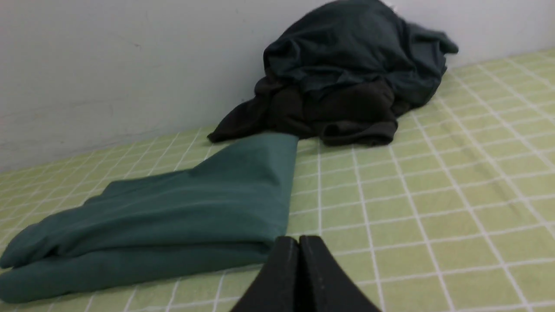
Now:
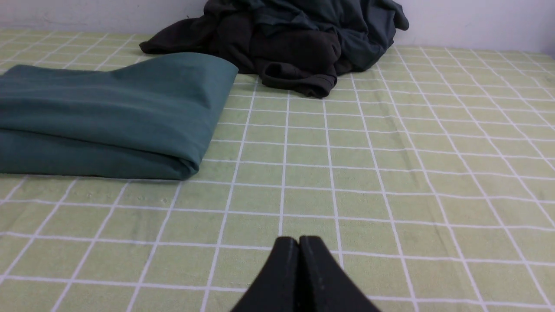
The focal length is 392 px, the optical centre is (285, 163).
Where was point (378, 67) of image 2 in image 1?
[438, 97]
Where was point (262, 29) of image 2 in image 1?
[312, 96]
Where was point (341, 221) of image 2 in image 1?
[445, 276]
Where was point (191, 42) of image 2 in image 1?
[251, 123]
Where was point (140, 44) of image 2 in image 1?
[208, 136]
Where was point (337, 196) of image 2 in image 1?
[434, 248]
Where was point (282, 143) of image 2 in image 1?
[358, 201]
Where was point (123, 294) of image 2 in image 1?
out of view
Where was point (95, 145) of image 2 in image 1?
[186, 245]
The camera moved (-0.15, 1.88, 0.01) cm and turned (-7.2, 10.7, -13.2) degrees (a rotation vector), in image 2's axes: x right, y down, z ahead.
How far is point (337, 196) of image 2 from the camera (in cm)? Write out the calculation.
Match in image 1: (434, 248)
Lens distortion: small
With the camera's turn undone = (434, 248) rotated by (7.2, -10.7, 13.2) degrees = (337, 216)
Disparity in y = 216 - 196 = 20 px
Pixels from centre = 216 - 163 = 53 px
Depth = (focal length × move down - pixels from centre × move ahead) / disparity = (392 × 1.88 - 53 × 0.01) / 20 = (736.96 - 0.53) / 20 = 736.43 / 20 = 36.8 cm
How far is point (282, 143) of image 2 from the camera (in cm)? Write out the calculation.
Match in image 1: (358, 201)
Lens distortion: small
With the camera's turn undone = (358, 201) rotated by (7.2, -10.7, 13.2) degrees = (280, 159)
Disparity in y = 159 - 143 = 16 px
Pixels from centre = 159 - 163 = -4 px
Depth = (focal length × move down - pixels from centre × move ahead) / disparity = (392 × 1.88 - (-4) × 0.01) / 16 = (736.96 - (-0.04)) / 16 = 737 / 16 = 46.1 cm
